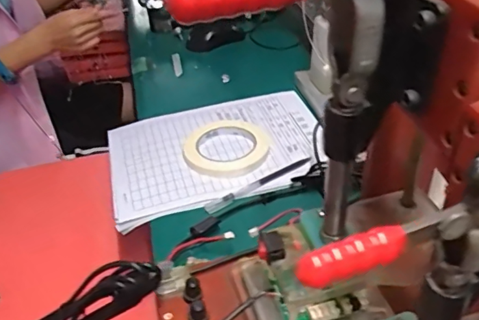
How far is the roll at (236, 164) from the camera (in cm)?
66.6
